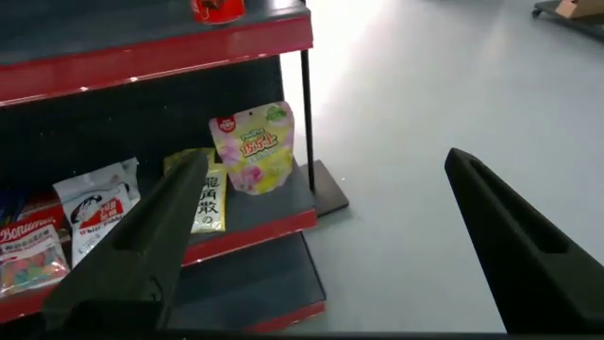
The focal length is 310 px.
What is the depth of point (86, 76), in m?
0.349
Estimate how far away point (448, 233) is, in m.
1.282
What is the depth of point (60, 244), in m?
0.636
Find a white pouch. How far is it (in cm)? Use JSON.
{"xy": [94, 202], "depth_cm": 67.9}
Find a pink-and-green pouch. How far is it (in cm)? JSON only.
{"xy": [253, 145], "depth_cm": 65.9}
